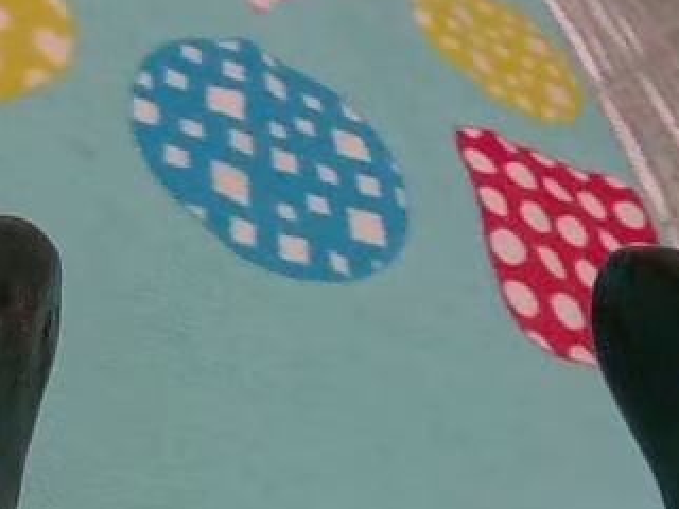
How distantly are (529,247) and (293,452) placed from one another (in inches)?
7.77

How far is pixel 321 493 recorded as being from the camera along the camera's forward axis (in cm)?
26.1

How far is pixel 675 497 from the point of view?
89 mm

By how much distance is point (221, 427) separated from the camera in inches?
10.06

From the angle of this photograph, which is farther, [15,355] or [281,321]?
[281,321]

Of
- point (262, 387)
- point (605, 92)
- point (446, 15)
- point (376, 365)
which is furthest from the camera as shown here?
point (605, 92)

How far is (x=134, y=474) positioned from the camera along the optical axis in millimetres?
230

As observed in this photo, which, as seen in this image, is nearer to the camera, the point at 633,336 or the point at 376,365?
the point at 633,336

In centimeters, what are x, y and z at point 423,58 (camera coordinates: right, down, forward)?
(4.8, -11.0, 48.3)

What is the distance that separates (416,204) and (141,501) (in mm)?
204

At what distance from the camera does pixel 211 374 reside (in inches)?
10.46

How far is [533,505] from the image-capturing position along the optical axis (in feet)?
1.017

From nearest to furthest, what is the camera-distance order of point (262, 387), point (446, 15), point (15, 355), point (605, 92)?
point (15, 355) → point (262, 387) → point (446, 15) → point (605, 92)

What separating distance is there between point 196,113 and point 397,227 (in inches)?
3.87

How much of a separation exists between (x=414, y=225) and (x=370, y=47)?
0.421 feet

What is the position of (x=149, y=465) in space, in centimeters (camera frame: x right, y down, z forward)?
(-5.1, 5.7, 23.4)

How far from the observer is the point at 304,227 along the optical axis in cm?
33.5

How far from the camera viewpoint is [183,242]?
29.3cm

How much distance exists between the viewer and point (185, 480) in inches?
9.34

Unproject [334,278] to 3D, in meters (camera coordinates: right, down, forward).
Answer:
(-0.002, 0.009, 0.326)

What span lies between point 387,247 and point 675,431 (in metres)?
0.270

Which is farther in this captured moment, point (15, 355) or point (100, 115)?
point (100, 115)

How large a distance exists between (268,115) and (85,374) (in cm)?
16.4
